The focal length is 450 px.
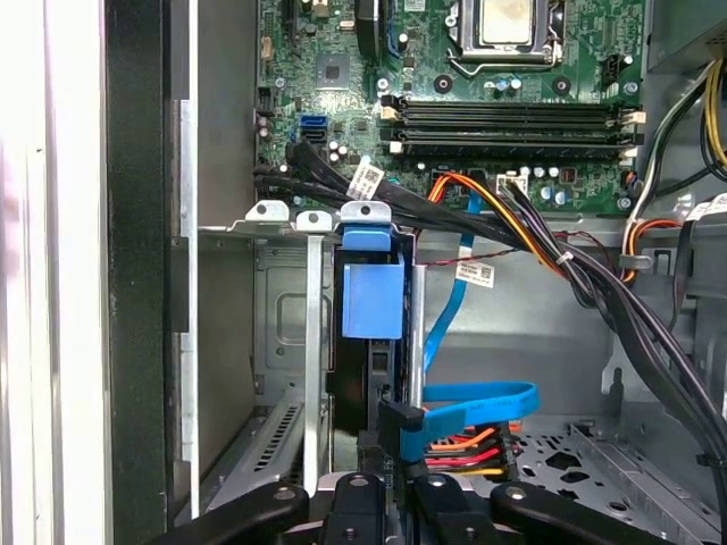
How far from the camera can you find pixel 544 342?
0.317 metres

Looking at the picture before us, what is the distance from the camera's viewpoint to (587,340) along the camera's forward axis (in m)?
0.315

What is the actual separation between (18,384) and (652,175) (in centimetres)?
46.8

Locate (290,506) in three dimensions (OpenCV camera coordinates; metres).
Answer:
(-0.016, 0.051, 0.101)

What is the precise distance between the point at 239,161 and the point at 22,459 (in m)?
0.290

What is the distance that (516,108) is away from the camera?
0.931ft

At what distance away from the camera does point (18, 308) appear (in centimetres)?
33.0

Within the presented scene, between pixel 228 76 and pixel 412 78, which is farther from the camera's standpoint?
pixel 412 78

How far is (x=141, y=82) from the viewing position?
0.460 feet

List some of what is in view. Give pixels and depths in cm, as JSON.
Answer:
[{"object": "grey metal drive cage", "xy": [285, 329], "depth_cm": 31.7}, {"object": "disk", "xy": [367, 380], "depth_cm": 16.6}]

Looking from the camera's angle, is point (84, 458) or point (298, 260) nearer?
point (298, 260)

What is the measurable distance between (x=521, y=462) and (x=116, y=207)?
0.253m

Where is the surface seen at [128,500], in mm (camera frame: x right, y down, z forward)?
(-78, 74, 149)

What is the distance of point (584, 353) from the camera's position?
0.316 meters

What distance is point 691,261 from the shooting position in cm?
22.9

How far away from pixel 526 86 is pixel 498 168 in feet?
0.187

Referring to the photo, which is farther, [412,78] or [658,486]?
[412,78]

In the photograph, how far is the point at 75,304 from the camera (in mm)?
329
